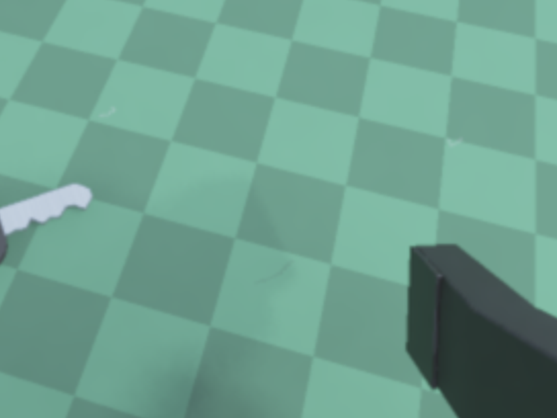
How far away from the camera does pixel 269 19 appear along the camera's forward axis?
0.26 m

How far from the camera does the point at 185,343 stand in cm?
19.9

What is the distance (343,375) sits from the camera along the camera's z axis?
0.657ft

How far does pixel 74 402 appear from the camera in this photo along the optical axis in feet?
0.61

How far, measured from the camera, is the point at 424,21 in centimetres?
27.1

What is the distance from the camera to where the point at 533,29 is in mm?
275

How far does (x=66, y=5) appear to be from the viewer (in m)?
0.26
